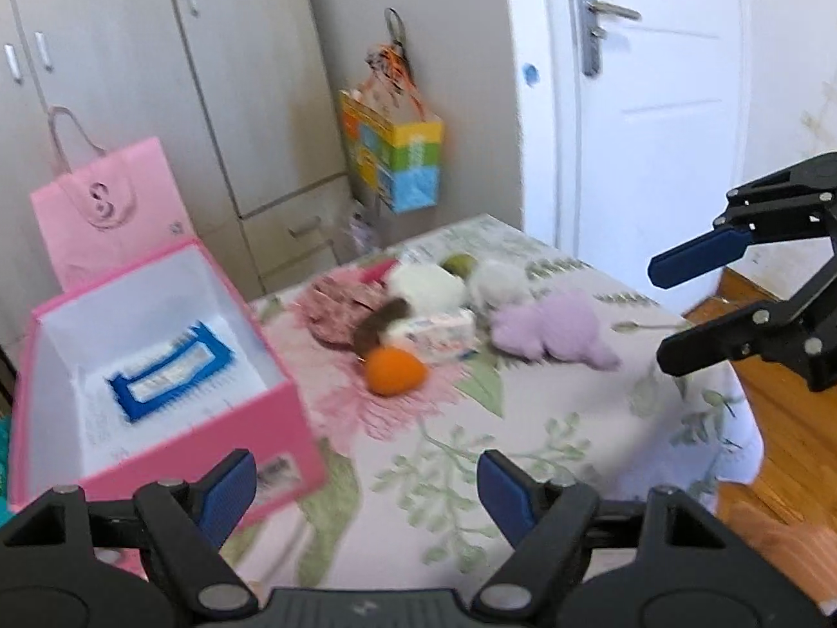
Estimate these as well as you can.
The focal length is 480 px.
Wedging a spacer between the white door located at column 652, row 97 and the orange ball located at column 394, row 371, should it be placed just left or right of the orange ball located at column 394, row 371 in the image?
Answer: right
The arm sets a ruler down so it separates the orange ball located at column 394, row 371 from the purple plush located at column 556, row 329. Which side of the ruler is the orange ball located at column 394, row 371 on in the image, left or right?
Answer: left
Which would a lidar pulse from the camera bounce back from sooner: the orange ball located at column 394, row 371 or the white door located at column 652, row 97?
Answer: the orange ball
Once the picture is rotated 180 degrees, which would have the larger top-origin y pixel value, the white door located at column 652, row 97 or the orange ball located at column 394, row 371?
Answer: the white door
